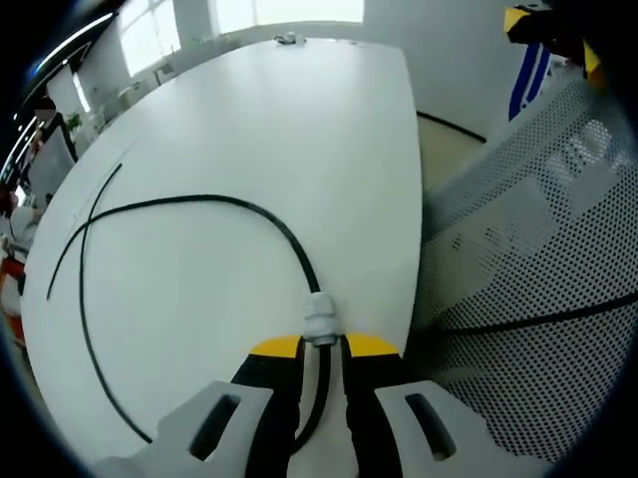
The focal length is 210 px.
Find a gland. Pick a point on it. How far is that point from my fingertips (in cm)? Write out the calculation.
Where the fingertips would meet: pixel (326, 339), depth ≈ 11.6 cm
Gland: pixel (321, 321), depth ≈ 11.5 cm
Ahead = object depth - fingertip depth = 11.5 - 11.6 = -0.1 cm
Right of the fingertips ≈ -0.3 cm
Down from the fingertips ≈ -1.2 cm
Distance = √(ahead² + right² + down²) = √((-0.1)² + (-0.3)² + (-1.2)²) = 1.2 cm
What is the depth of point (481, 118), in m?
1.57
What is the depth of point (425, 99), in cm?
173.2
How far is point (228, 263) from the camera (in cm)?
16.6
